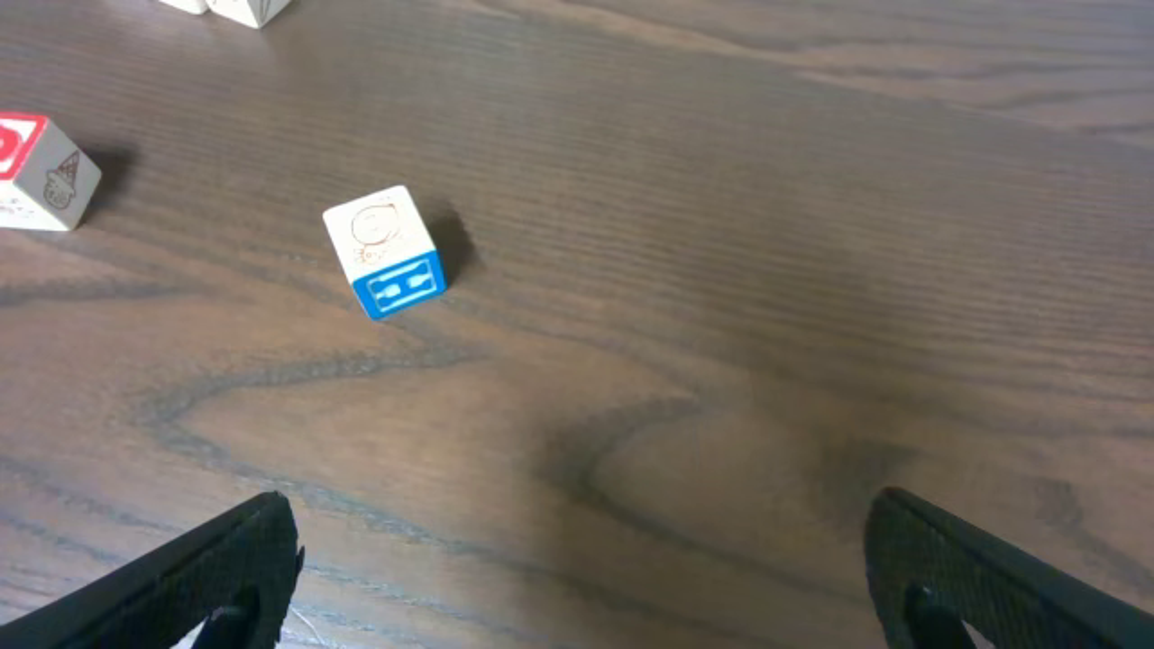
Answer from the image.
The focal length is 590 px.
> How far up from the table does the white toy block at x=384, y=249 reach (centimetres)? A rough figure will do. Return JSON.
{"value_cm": 3}
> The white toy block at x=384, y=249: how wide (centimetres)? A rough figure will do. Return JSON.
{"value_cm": 3}
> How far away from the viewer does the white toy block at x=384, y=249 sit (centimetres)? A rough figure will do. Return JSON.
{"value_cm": 19}
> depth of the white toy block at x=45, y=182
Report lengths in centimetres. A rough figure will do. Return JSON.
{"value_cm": 21}
